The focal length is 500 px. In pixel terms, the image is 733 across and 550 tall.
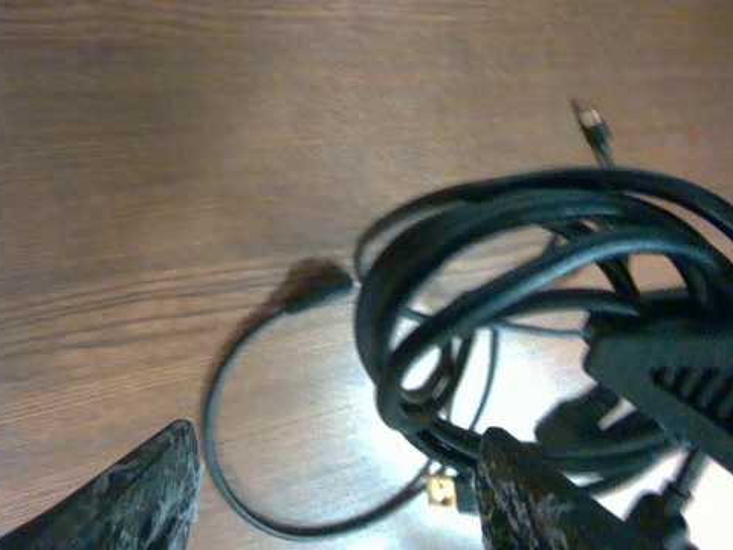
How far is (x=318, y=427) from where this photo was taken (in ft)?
1.05

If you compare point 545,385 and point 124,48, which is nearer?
point 124,48

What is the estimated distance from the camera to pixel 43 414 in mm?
251

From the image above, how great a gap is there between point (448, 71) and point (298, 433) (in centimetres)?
26.6

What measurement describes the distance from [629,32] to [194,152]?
0.38m

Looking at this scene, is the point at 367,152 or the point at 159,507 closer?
the point at 159,507

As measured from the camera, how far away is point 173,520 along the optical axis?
0.08m

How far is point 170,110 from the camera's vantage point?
10.70 inches

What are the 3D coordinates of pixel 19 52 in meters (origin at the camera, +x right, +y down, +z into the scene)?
(-0.174, -0.111, 0.239)

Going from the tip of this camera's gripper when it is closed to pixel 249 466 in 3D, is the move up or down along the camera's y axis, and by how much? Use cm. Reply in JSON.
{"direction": "down", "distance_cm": 8.4}

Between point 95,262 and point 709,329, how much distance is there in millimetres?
267

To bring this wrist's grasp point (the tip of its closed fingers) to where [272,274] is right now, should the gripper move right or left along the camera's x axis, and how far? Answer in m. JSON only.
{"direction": "left", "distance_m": 0.053}

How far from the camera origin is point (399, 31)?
1.088 feet

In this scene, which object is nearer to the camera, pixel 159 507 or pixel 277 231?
pixel 159 507

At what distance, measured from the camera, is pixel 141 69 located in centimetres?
26.4

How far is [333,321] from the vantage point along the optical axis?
32.0 cm

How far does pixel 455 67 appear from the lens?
353mm

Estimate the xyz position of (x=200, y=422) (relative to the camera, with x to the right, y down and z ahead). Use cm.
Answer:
(-9.8, 8.7, 28.7)

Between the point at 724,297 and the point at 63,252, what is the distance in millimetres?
279

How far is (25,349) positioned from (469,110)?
0.32 meters

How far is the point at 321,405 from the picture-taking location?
0.32 m

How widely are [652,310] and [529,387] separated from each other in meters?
0.28

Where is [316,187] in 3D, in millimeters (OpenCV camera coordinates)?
(-32, -55, 311)

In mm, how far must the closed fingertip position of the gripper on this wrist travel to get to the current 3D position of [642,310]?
90

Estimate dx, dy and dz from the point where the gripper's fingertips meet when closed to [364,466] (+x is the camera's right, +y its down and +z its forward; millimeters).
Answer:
(3, 96, 241)

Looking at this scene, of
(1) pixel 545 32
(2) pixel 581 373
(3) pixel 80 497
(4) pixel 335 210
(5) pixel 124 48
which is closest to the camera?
(3) pixel 80 497

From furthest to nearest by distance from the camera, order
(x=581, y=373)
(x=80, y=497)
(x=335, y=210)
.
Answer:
(x=581, y=373) > (x=335, y=210) > (x=80, y=497)
